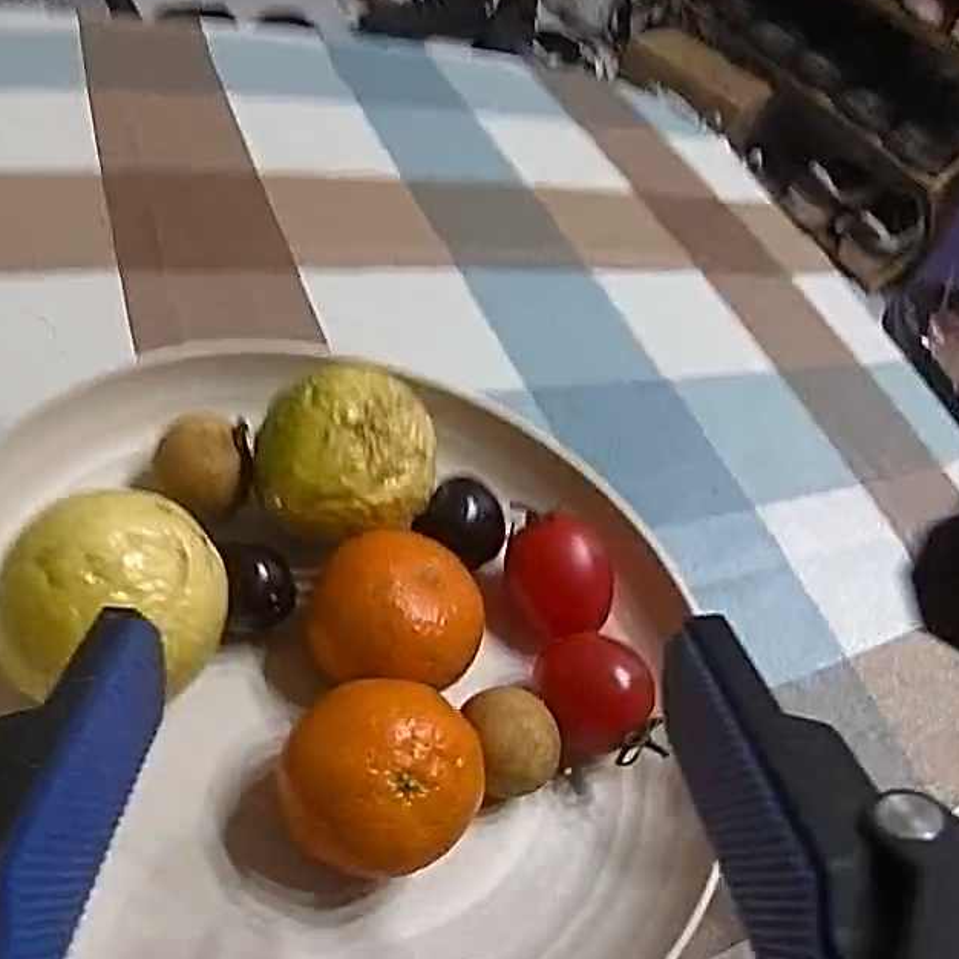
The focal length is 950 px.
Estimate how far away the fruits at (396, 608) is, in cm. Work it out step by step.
Real size ≈ 4.1 cm
Endpoints: (307, 606), (485, 611)
Apparent size = √((485 − 307)² + (611 − 606)²) = 178 px
Depth = focal length × real size ÷ apparent size = 950 × 4.1 ÷ 178 = 21.9 cm
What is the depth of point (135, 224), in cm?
33.4
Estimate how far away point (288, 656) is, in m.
0.223
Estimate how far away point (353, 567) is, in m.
0.209
